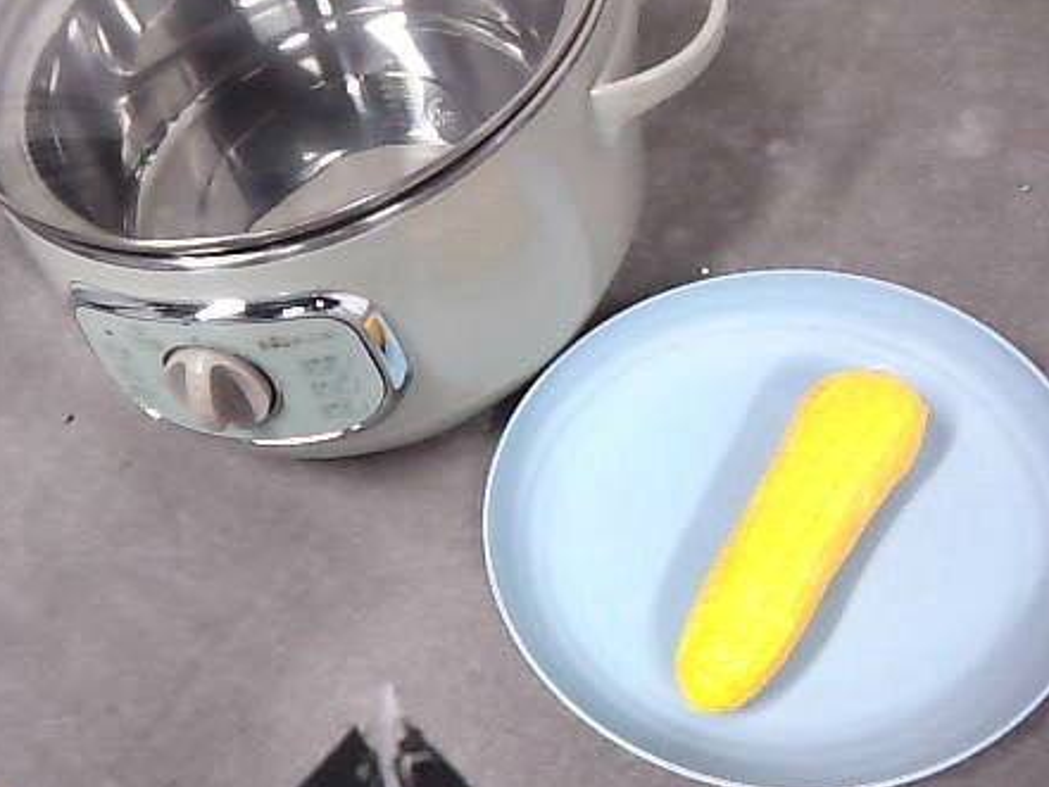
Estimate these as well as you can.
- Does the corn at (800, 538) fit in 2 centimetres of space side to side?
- no
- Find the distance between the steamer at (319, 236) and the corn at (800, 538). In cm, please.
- 18.0 centimetres
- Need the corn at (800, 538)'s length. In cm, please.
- 13.2 centimetres
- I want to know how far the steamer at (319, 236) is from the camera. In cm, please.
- 32.7 centimetres
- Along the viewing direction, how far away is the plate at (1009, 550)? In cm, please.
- 36.1 centimetres
